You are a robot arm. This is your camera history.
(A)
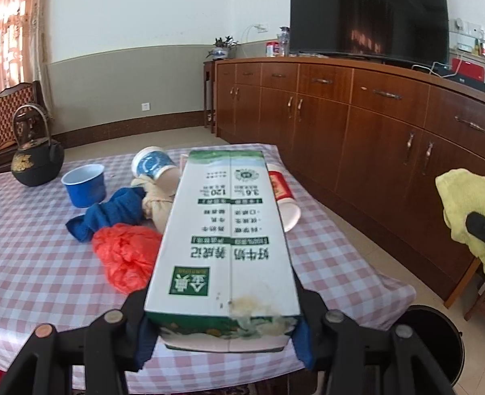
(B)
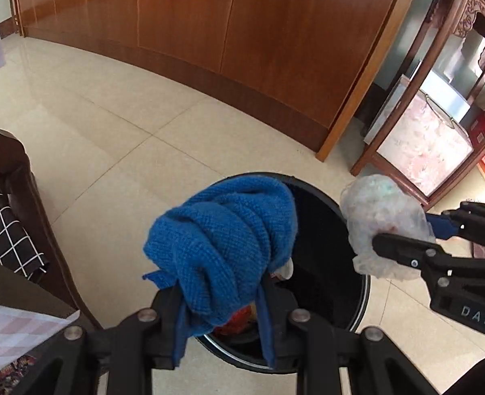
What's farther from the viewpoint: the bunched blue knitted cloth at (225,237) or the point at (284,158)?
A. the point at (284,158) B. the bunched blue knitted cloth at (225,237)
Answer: A
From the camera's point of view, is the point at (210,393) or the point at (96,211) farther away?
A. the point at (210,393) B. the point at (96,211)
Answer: B
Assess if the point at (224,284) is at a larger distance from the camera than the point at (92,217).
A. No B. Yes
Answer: A
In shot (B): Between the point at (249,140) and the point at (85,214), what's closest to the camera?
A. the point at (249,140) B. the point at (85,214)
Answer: B
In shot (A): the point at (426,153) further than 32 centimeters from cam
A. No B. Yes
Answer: B
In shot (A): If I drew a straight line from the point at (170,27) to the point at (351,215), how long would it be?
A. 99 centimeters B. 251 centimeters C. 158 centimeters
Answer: B
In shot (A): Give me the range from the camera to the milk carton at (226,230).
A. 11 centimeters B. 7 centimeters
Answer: A
